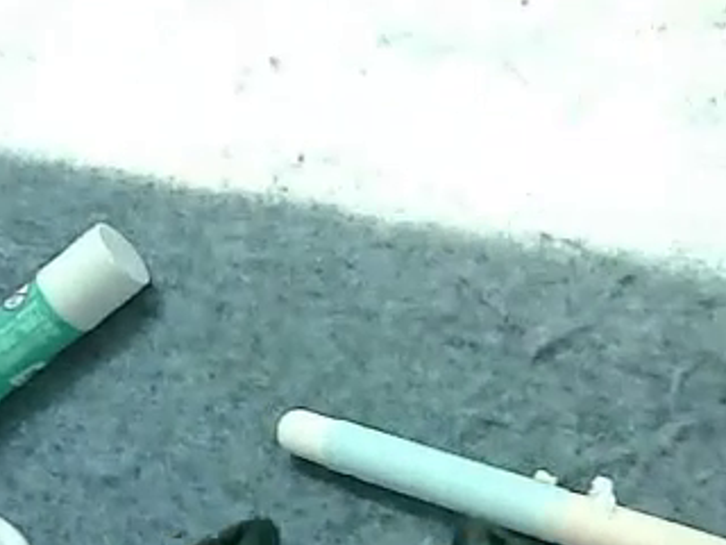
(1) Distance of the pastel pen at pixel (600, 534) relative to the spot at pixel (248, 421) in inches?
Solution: 3.6
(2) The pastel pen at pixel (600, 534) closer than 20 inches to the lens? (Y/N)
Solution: Y
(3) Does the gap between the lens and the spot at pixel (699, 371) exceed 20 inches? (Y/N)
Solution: N
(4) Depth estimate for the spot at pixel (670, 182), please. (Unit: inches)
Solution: 9.1
